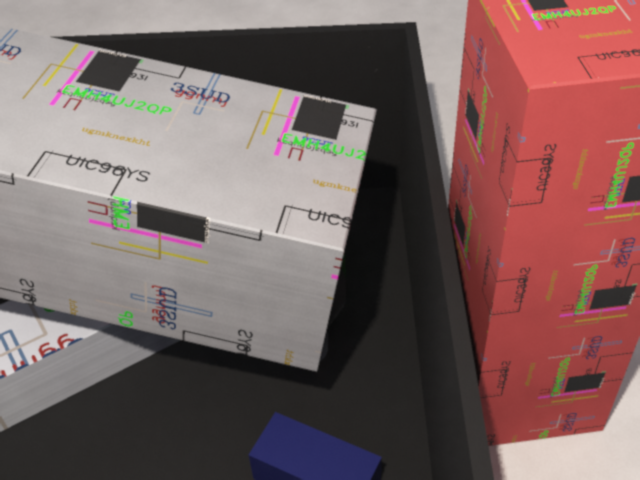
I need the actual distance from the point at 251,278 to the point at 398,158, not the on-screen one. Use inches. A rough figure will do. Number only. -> 8
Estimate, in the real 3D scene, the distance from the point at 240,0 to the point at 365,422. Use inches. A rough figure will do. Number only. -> 17
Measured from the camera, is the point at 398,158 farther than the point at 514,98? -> Yes
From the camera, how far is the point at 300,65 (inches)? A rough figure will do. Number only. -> 18
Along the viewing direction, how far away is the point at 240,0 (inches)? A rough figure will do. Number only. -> 28
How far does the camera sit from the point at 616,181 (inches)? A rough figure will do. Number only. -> 11
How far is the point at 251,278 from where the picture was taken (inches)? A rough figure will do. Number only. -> 13
